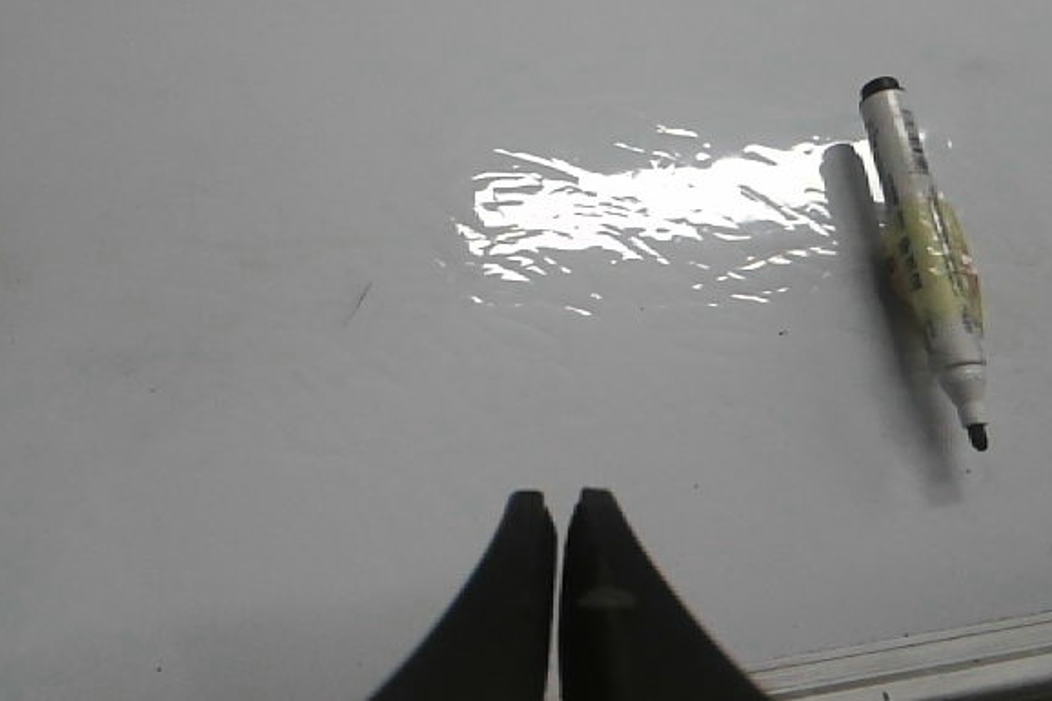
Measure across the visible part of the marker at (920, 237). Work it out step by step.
Actual size ≈ 12.6 cm
Edges: (869, 83), (988, 439)
Apparent size = √((988 - 869)² + (439 - 83)²) = 375 px
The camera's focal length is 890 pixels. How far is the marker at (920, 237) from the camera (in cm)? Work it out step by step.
Distance from the camera = focal length · actual size / apparent size = 890 · 12.6 / 375 = 29.9 cm
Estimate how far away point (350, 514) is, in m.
0.252
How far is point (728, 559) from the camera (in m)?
0.255
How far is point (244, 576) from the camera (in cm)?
24.1
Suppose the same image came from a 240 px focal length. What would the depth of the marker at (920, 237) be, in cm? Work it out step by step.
Distance from the camera = focal length · actual size / apparent size = 240 · 12.6 / 375 = 8.1 cm
